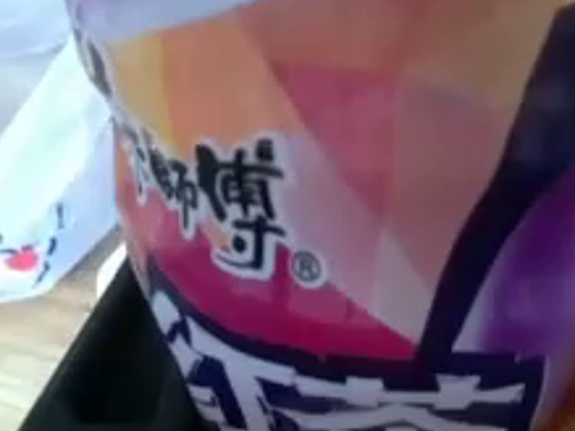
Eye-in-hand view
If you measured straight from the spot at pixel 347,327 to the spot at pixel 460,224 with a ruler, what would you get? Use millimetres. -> 14 millimeters
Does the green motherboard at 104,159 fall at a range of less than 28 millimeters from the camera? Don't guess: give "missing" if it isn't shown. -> missing
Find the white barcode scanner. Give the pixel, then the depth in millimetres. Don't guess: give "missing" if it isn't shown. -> missing
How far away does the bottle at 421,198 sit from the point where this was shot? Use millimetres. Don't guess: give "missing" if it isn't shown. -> 64 millimeters
